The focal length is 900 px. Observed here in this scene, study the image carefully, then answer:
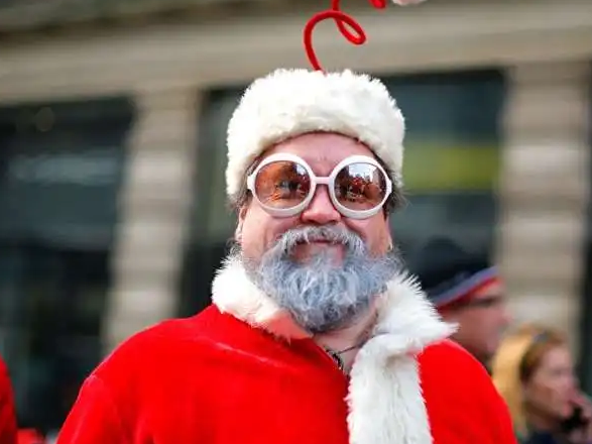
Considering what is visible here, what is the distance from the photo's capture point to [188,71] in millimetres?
8670

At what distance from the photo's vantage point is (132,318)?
8.46 meters

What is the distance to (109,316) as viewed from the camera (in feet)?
28.5

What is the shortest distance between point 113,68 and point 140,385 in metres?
7.62

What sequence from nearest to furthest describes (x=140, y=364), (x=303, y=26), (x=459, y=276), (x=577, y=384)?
(x=140, y=364)
(x=459, y=276)
(x=577, y=384)
(x=303, y=26)

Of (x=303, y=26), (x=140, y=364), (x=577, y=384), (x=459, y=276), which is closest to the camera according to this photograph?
(x=140, y=364)

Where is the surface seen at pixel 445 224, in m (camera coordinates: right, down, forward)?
(1.27, 0.02, 7.54)

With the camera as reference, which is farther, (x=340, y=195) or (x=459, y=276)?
(x=459, y=276)

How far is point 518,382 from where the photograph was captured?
3537 millimetres

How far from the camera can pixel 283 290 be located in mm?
1996

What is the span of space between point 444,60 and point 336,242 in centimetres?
581

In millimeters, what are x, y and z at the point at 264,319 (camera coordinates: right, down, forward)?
(-69, 216, 1998)

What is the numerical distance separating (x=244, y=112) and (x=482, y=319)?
4.98 feet

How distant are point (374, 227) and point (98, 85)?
748cm

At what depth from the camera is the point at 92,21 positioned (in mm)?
9232

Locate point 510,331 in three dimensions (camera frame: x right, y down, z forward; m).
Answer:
(1.59, 0.81, 6.56)

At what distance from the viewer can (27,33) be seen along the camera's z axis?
31.7 feet

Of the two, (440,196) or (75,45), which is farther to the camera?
(75,45)

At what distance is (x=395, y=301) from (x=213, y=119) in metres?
6.67

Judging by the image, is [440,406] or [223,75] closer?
[440,406]

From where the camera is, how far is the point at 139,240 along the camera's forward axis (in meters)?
8.59

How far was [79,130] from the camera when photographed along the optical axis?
945 cm

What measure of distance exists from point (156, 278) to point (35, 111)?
2640mm
